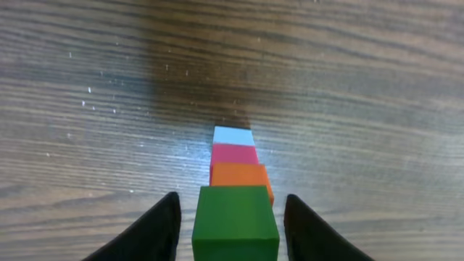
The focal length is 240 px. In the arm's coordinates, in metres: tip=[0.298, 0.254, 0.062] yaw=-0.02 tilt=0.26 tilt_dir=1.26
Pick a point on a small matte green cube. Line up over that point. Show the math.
Small matte green cube: pixel (235, 233)
Going straight down, the gripper lands at: (233, 203)
Gap right in the picture ≈ 0.001 m
Gap up in the picture ≈ 0.009 m (as if seen from straight overhead; perspective puts the point's pixel below the landing spot)
Picture right, in the arm's axes = (cos(yaw), sin(yaw)) = (cos(-0.02), sin(-0.02)) = (1.000, -0.020)
Picture up, in the arm's axes = (-sin(yaw), cos(yaw)) = (0.020, 1.000)
Move = gap right * picture right + gap up * picture up = 0.001 * (1.000, -0.020) + 0.009 * (0.020, 1.000) = (0.001, 0.009) m
Goal = tip + move = (0.298, 0.254) + (0.001, 0.009) = (0.299, 0.263) m
Length of the move = sqrt(0.001^2 + 0.009^2) = 0.009 m
Lined up before the move (within 0.02 m)? 0.009 < 0.02, so yes
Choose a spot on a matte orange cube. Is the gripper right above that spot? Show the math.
Matte orange cube: pixel (233, 174)
Going straight down, the gripper lands at: (233, 203)
Gap right in the picture ≈ 0.000 m
Gap up in the picture ≈ 0.006 m
Picture right, in the arm's axes = (cos(yaw), sin(yaw)) = (cos(-0.02), sin(-0.02)) = (1.000, -0.020)
Picture up, in the arm's axes = (-sin(yaw), cos(yaw)) = (0.020, 1.000)
Move = gap right * picture right + gap up * picture up = 0.000 * (1.000, -0.020) + 0.006 * (0.020, 1.000) = (0.000, 0.006) m
Goal = tip + move = (0.298, 0.254) + (0.000, 0.006) = (0.298, 0.260) m
Length of the move = sqrt(0.000^2 + 0.006^2) = 0.006 m
Lined up (within 0.02 m)? 0.006 < 0.02, so yes
